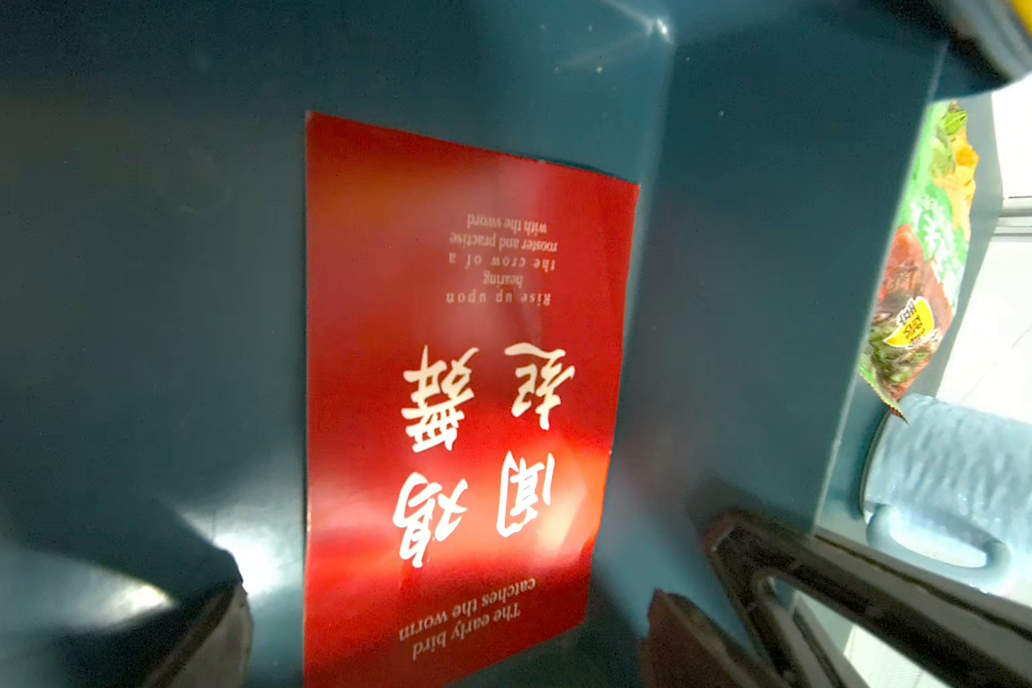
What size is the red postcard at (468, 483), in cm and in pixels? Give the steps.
True span ≈ 13.1 cm
Edge pixels: (467, 674), (472, 148)
Span in pixels = √((472 - 467)² + (674 - 148)²) = 526 px
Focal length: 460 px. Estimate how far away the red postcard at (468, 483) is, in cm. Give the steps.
Distance = focal length · true span / span in pixels = 460 · 13.1 / 526 = 11.5 cm
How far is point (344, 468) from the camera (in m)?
0.096
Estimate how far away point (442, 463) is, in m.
0.111
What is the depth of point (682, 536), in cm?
13.1
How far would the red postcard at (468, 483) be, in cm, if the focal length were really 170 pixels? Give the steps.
Distance = focal length · true span / span in pixels = 170 · 13.1 / 526 = 4.2 cm
